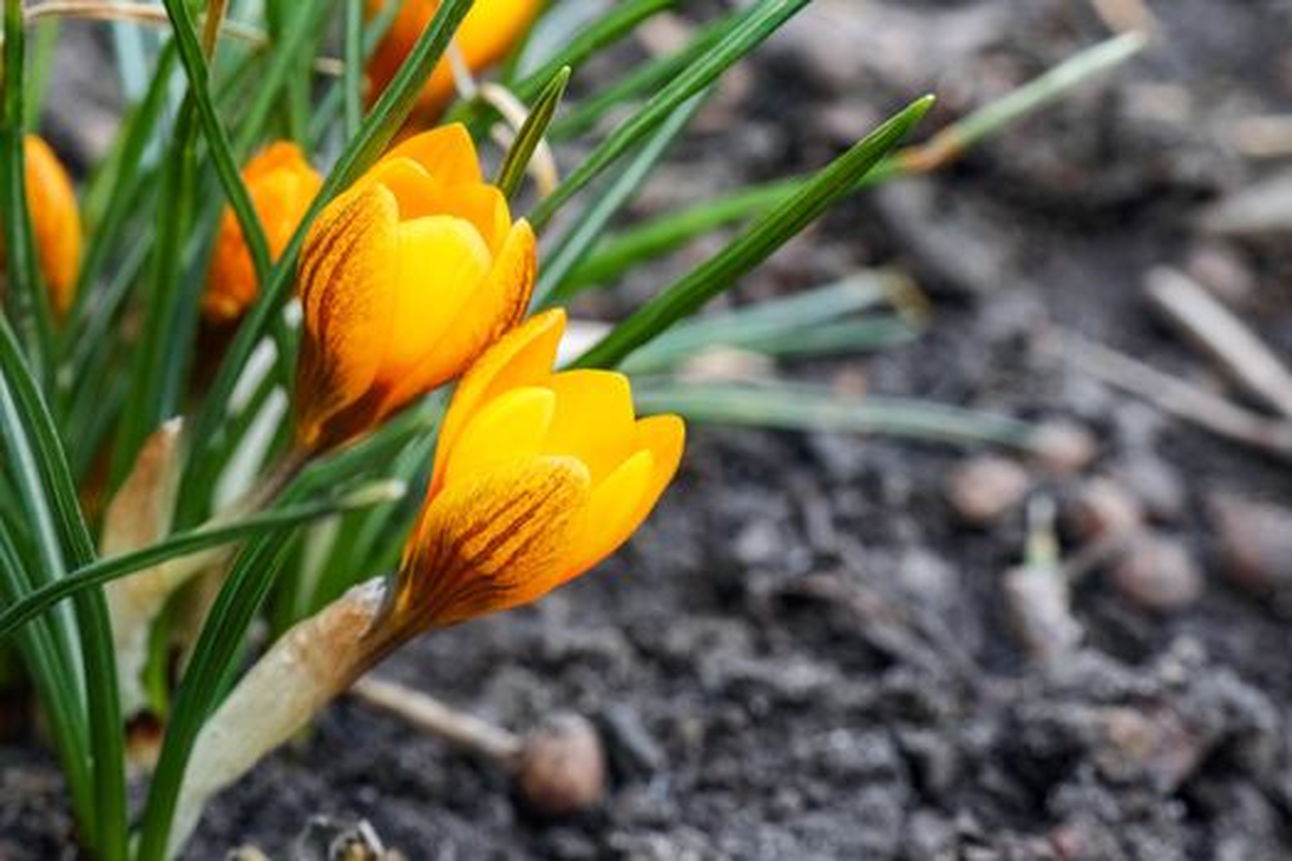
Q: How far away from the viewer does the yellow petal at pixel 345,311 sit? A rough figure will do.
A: 25 centimeters.
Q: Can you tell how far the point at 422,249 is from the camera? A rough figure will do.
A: 25 centimeters.
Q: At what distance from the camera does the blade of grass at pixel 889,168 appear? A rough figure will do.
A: 33 centimeters.
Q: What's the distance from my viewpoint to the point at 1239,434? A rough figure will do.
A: 42 centimeters.
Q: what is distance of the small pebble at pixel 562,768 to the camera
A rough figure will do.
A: 33 centimeters.
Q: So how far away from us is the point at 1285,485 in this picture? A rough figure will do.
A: 42 centimeters.
